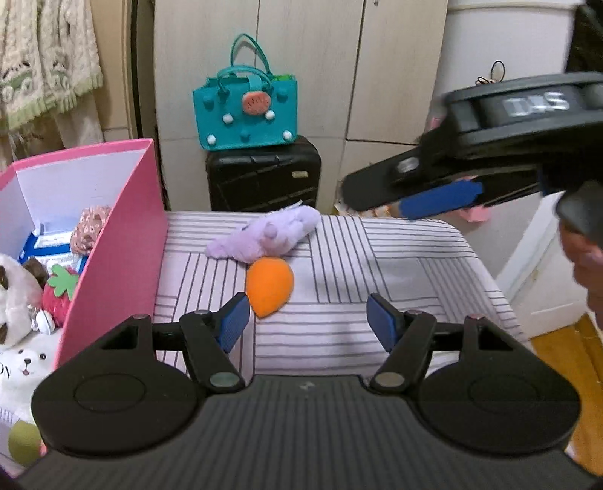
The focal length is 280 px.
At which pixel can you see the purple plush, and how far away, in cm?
(271, 235), 23.3 cm

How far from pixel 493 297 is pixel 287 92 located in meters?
0.717

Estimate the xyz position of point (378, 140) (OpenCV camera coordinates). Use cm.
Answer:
(29.4, -37.6, 106.4)

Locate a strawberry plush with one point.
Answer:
(55, 298)

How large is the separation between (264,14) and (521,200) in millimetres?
945

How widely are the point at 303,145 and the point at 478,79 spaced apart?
0.608 m

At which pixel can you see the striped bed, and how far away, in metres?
(396,263), 0.300 metres

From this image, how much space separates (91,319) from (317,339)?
0.168 m

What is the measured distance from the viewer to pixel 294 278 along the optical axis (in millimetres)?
268

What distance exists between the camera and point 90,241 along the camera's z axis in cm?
20.1

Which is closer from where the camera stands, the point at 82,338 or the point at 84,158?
the point at 82,338

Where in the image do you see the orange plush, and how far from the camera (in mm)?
(269, 287), 222 mm

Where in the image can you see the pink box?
[121,241]

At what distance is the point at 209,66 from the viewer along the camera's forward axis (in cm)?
77.5

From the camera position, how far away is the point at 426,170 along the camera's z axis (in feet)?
0.295

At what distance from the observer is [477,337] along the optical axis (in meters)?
0.078

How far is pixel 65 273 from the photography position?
18.4 cm

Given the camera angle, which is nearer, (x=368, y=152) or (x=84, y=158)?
(x=84, y=158)

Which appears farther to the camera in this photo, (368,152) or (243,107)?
(368,152)

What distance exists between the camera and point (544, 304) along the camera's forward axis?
0.747m

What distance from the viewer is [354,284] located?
270mm

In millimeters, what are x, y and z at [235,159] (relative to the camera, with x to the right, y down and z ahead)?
(-204, -217, 784)

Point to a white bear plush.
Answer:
(25, 365)
